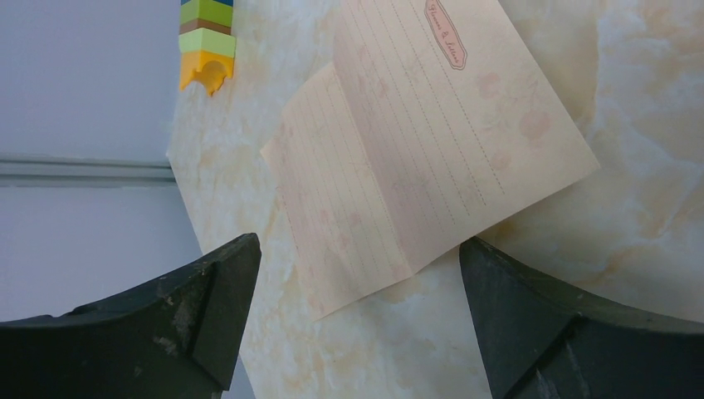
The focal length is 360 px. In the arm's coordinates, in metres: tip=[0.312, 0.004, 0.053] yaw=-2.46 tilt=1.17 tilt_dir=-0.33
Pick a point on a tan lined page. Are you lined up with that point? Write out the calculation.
Tan lined page: pixel (350, 263)
Spot straight below the gripper: (412, 241)
Offset right in the picture: about -0.048 m
Offset up in the picture: about -0.016 m
Picture right, in the arm's axes = (cos(yaw), sin(yaw)) = (cos(-2.46), sin(-2.46)) = (-0.777, -0.630)
Picture up, in the arm's axes = (-sin(yaw), cos(yaw)) = (0.630, -0.777)
Move = offset right * picture right + offset up * picture up = -0.048 * (-0.777, -0.630) + (-0.016) * (0.630, -0.777) = (0.027, 0.043) m
Target = tip + move = (0.312, 0.004) + (0.027, 0.043) = (0.339, 0.047) m
Distance to move = sqrt(0.027^2 + 0.043^2) = 0.051 m
Lined up (within 0.02 m)? 0.051 >= 0.02, so no
